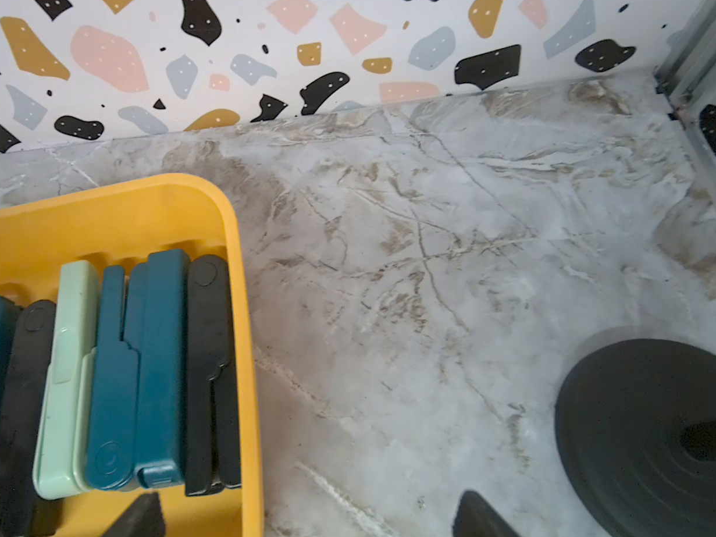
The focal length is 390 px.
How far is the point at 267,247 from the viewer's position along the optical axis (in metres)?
0.302

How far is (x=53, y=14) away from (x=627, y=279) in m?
0.462

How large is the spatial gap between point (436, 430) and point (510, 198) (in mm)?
174

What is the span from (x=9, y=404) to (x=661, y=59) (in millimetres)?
574

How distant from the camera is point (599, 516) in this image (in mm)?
216

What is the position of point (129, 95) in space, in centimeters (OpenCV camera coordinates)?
(-21.6, -15.2, 35.3)

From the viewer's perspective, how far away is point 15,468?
199mm

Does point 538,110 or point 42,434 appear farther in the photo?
point 538,110

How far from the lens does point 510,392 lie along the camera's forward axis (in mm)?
252

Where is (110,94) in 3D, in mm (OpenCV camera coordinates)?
(-234, -153, 351)

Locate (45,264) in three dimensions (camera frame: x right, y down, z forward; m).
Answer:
(-0.232, -0.003, 0.263)

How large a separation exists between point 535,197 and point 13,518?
392 mm

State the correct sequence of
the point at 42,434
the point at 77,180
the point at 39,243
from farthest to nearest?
the point at 77,180, the point at 39,243, the point at 42,434

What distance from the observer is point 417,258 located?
11.65 inches

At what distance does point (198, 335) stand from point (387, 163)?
0.200 metres

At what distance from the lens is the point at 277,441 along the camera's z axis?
0.778ft

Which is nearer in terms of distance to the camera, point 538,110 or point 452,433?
point 452,433

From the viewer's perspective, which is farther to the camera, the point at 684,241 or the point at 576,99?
the point at 576,99

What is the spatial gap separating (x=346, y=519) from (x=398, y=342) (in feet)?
0.347

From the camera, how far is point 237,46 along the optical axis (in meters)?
0.333

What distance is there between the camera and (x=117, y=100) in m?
0.356

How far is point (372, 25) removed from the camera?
1.099ft

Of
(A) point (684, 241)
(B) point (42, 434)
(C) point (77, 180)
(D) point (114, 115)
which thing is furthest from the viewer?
(D) point (114, 115)
